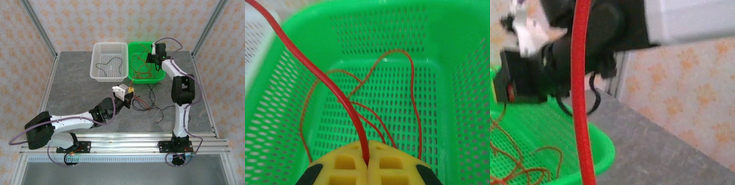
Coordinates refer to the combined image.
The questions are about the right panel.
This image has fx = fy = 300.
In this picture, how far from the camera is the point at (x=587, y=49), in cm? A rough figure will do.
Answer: 30
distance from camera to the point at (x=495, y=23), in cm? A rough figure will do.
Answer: 60
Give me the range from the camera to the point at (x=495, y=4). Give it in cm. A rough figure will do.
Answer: 58
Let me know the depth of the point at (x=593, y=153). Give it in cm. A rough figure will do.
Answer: 44
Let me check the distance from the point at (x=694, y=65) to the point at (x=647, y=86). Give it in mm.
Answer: 151
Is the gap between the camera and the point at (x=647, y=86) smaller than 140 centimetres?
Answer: yes
